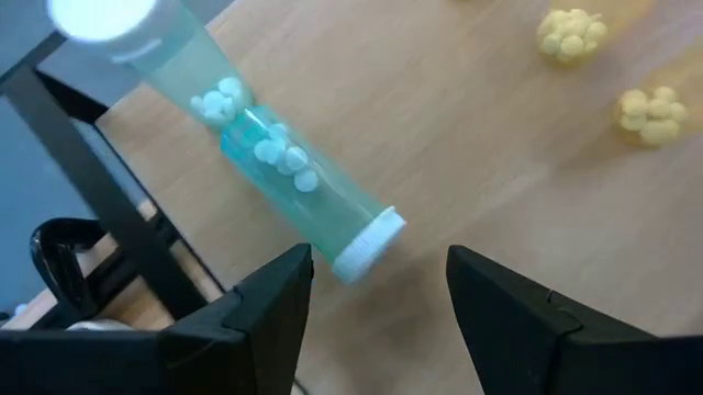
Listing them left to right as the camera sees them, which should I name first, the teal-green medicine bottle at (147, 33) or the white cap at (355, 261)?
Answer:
The teal-green medicine bottle.
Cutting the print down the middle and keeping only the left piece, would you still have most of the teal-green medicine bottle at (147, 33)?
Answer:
Yes.
